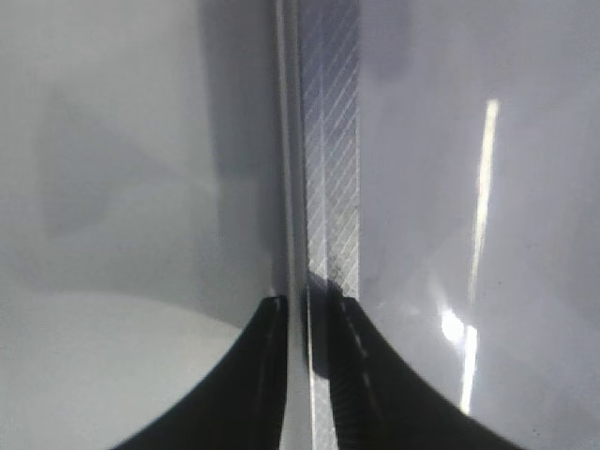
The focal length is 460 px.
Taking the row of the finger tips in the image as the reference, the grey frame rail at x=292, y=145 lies above it.
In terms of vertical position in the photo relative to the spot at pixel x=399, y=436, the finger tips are further up.
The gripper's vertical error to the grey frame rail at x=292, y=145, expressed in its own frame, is 49 mm up.
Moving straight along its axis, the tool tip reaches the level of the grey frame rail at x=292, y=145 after 15 mm.
